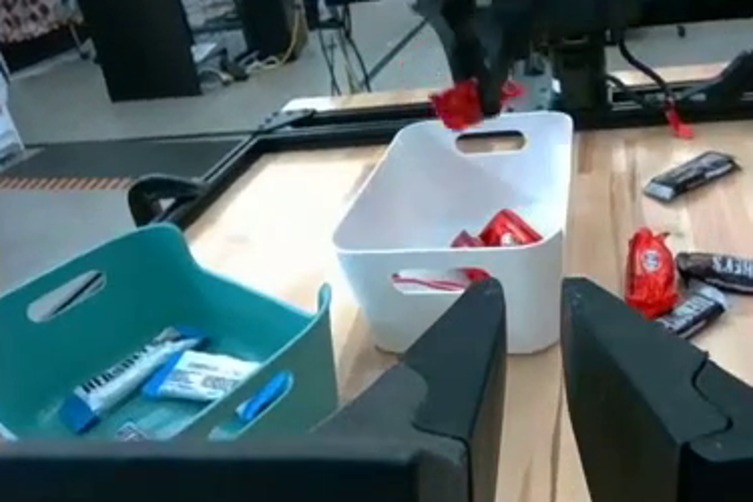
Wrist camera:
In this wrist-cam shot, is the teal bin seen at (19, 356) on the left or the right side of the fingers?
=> Left
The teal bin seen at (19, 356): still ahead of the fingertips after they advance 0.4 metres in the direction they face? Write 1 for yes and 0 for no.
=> 0
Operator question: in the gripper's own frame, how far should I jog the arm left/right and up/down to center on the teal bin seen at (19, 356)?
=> 0.283 metres to the left / 0.170 metres down
